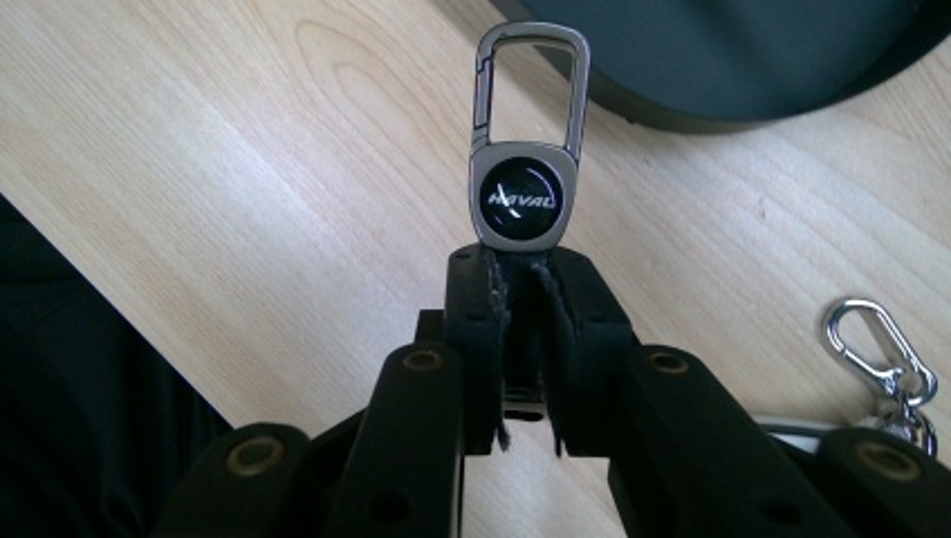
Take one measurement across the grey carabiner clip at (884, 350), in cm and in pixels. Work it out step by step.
Actual span ≈ 1.8 cm
Endpoints: (864, 370), (901, 334)
Span in the image = √((901 - 864)² + (370 - 334)²) = 52 px
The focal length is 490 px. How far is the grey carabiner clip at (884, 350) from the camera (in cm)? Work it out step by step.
Distance = focal length × actual span / span in the image = 490 × 1.8 / 52 = 17.0 cm
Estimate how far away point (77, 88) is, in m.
0.19
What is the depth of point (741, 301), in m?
0.18
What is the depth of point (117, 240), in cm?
20.0
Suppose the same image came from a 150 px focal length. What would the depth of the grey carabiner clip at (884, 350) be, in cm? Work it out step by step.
Distance = focal length × actual span / span in the image = 150 × 1.8 / 52 = 5.2 cm
